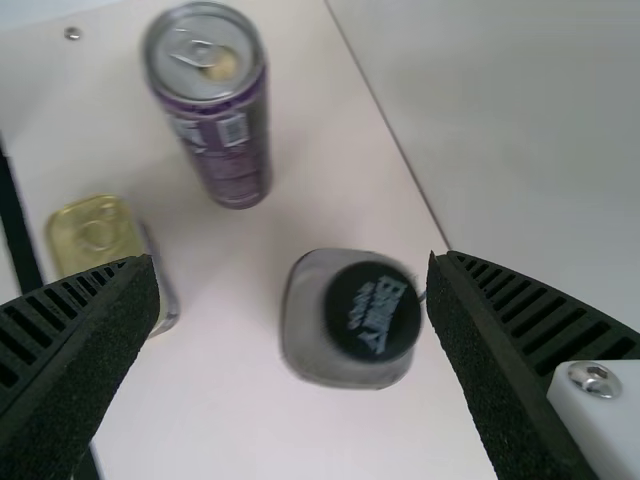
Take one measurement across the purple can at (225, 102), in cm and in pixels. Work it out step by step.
Physical size ≈ 4.9 cm
Edges: (170, 121), (266, 89)
Apparent size = √((266 - 170)² + (121 - 89)²) = 101 px
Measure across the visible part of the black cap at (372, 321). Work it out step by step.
Physical size ≈ 3.6 cm
Edges: (372, 262), (372, 361)
Apparent size = 361 - 262 = 99 px
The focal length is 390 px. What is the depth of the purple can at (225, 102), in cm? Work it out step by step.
Distance from the camera = focal length × physical size / apparent size = 390 × 4.9 / 101 = 18.9 cm
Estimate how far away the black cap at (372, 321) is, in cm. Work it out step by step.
Distance from the camera = focal length × physical size / apparent size = 390 × 3.6 / 99 = 14.2 cm
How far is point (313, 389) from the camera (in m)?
0.294
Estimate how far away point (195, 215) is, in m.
0.316
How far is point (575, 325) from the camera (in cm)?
7.7
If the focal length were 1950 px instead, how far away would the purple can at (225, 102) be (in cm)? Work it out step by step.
Distance from the camera = focal length × physical size / apparent size = 1950 × 4.9 / 101 = 94.6 cm
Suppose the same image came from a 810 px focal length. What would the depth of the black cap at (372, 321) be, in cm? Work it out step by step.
Distance from the camera = focal length × physical size / apparent size = 810 × 3.6 / 99 = 29.5 cm
